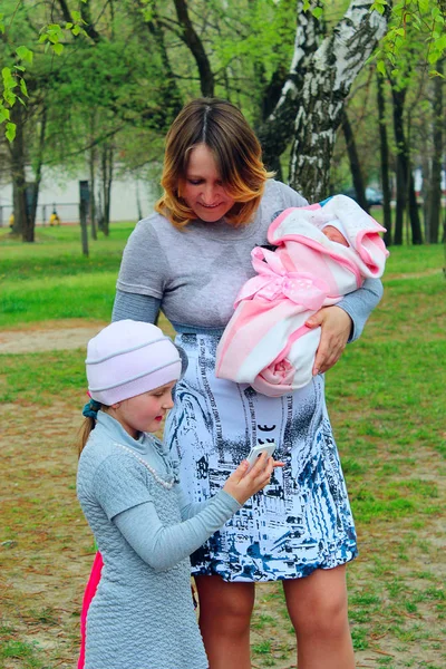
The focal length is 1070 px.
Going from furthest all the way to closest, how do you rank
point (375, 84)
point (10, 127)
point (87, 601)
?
point (375, 84) > point (10, 127) > point (87, 601)

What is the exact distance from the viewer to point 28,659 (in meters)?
4.12

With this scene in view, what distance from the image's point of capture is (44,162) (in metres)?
20.8

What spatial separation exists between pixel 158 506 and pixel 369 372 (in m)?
7.65

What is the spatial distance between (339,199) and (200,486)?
2.87 feet

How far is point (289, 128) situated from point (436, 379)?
2.58 m

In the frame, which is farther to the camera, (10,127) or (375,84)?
(375,84)

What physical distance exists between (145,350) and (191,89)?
56.9ft

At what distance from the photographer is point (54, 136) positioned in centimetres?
1967

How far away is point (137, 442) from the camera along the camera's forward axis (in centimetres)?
254

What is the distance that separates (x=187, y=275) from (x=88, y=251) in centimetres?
2463

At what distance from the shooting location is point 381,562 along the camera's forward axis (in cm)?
515

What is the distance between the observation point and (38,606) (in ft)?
15.4

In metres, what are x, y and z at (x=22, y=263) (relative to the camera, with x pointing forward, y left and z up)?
(23.62, 4.42, 1.56)

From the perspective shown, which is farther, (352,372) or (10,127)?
(352,372)

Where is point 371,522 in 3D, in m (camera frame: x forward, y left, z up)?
(5.77, -0.80, -1.01)

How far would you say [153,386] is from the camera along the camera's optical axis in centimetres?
250

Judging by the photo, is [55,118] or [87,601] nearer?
[87,601]

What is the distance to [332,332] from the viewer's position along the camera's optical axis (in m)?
2.76

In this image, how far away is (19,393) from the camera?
9.43 metres

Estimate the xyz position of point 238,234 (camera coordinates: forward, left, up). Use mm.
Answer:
(2859, -40, 267)

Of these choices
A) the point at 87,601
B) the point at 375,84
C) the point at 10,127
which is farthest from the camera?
the point at 375,84

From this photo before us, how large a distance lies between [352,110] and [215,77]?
902 cm
